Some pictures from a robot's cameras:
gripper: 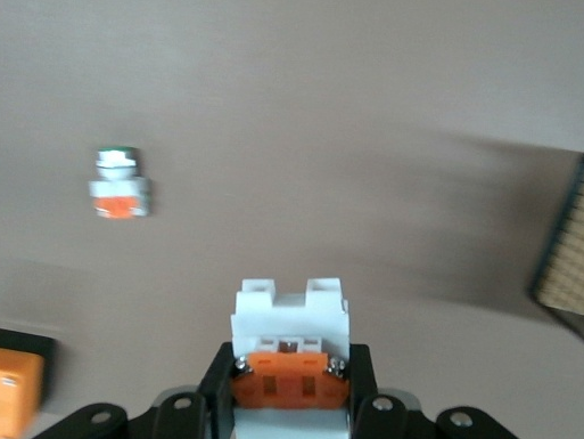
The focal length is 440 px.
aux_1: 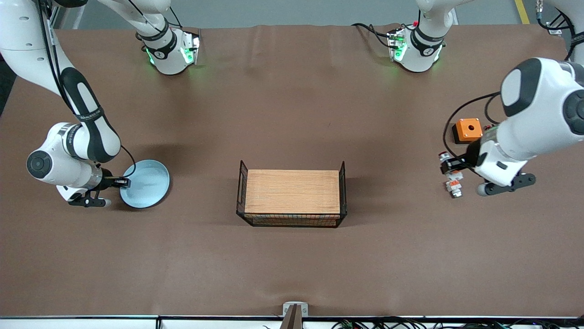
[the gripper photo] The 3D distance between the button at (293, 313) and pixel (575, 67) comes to 410 millimetres.
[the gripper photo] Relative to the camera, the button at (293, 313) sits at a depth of 140 millimetres.
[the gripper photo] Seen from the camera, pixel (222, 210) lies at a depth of 436 millimetres.
